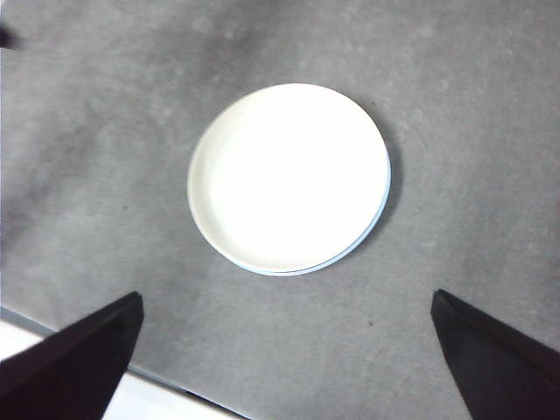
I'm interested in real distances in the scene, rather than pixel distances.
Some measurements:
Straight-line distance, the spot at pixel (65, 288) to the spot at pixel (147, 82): twenty-eight centimetres.
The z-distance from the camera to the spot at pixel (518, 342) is nine centimetres.
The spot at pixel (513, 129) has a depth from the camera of thirty-eight centimetres.
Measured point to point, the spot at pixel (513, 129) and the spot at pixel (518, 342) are thirty-five centimetres apart.
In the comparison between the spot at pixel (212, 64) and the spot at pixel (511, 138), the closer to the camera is the spot at pixel (511, 138).
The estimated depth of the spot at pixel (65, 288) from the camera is forty-five centimetres.
